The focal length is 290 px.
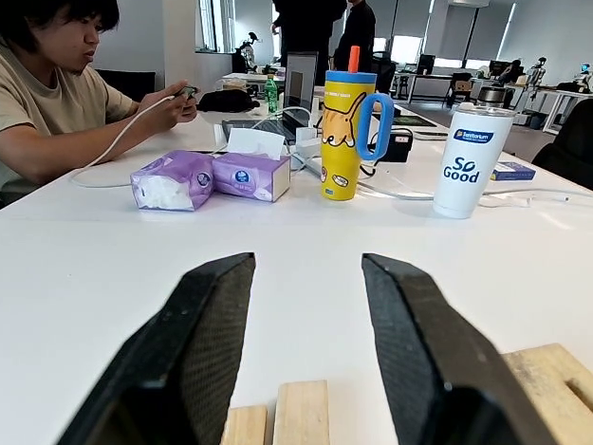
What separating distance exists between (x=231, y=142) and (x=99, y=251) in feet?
0.981

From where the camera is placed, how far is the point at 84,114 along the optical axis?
88.6cm

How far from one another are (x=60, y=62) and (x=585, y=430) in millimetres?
1106

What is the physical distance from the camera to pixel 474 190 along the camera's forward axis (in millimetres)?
469

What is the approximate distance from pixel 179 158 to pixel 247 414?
435 mm

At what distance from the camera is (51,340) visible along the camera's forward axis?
249 millimetres

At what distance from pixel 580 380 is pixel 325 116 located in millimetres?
457

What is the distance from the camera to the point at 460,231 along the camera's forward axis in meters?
0.456

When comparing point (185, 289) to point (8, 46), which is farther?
point (8, 46)

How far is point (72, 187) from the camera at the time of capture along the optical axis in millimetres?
556

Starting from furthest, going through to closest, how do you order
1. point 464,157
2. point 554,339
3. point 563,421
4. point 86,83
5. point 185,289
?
point 86,83 > point 464,157 > point 554,339 > point 563,421 > point 185,289

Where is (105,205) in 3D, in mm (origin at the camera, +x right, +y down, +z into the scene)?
(-318, -27, 494)

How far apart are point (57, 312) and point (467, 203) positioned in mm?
571

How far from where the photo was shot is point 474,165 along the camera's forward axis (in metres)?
0.450

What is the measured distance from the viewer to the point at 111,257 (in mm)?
362

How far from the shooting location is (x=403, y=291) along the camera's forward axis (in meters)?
0.066

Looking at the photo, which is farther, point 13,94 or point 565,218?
point 13,94

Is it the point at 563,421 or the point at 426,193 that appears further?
the point at 426,193

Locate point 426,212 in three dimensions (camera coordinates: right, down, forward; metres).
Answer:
(0.236, -0.018, 0.517)

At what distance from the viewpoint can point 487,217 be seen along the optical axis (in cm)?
50.2

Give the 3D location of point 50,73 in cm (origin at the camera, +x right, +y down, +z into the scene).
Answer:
(-64.0, -38.7, 78.9)

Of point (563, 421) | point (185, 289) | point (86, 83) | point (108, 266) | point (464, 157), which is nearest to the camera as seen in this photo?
point (185, 289)

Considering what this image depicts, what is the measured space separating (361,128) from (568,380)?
407mm
